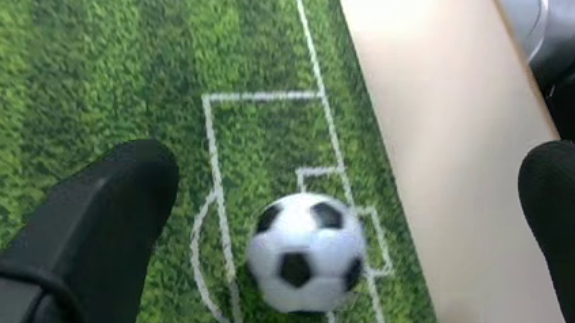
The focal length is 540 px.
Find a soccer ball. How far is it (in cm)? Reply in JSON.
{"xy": [307, 247], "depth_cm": 10.2}
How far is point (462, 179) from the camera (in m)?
0.132
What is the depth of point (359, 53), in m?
0.144
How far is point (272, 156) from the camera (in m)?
0.123
